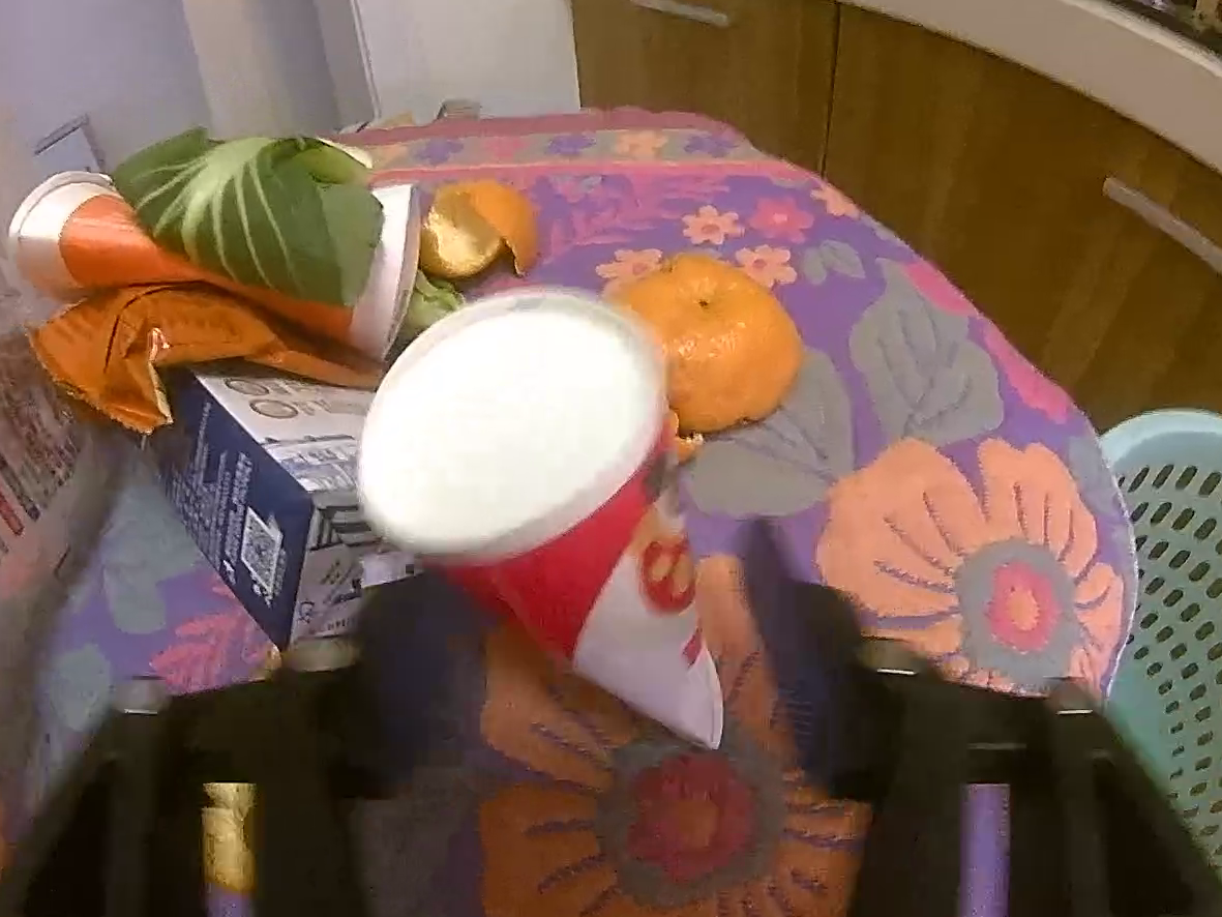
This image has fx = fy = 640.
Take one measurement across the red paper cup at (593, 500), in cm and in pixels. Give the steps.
Actual span ≈ 4.1 cm
Edges: (512, 617), (667, 395)
Span in the image = √((667 - 512)² + (617 - 395)²) = 271 px
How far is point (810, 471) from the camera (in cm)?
16.8
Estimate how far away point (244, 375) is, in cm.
13.6
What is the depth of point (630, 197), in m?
0.281
